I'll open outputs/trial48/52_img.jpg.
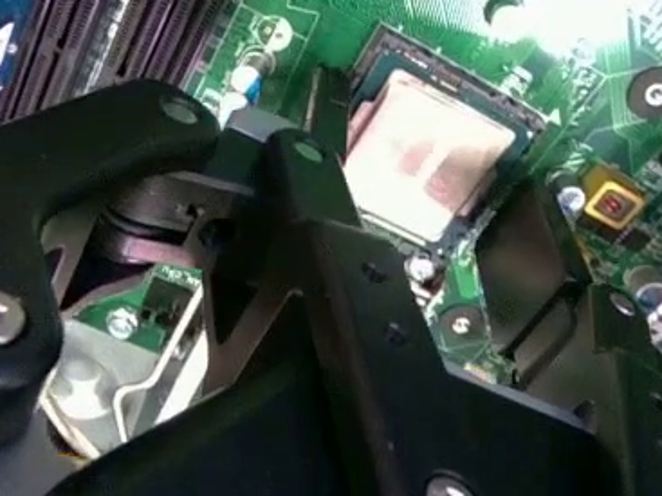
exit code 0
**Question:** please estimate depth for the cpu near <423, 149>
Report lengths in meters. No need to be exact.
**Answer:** 0.15

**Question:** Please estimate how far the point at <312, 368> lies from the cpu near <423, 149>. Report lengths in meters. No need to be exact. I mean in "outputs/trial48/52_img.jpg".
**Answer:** 0.08

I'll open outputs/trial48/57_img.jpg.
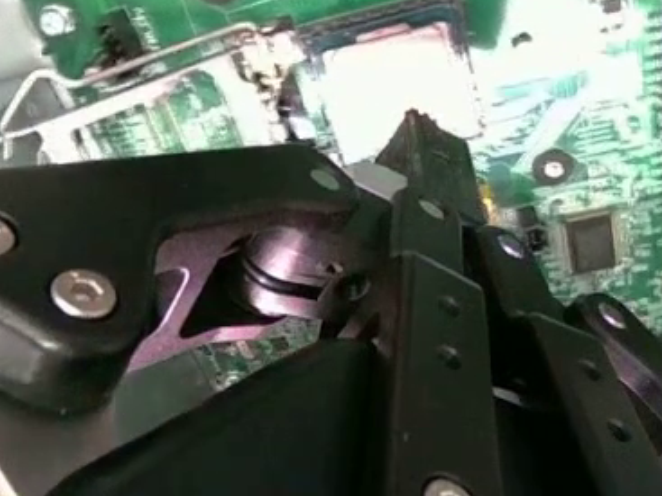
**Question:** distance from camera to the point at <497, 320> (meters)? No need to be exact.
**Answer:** 0.11

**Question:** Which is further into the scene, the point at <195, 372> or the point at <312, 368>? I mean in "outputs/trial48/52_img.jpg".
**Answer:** point at <195, 372>

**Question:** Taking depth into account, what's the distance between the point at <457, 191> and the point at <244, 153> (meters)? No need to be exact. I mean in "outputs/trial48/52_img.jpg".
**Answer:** 0.06

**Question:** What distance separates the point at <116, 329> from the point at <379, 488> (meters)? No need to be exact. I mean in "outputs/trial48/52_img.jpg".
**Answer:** 0.14

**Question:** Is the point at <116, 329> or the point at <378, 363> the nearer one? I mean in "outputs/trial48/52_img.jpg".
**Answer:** point at <378, 363>

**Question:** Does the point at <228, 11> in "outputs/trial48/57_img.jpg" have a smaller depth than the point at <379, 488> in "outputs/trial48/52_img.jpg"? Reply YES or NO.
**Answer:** NO

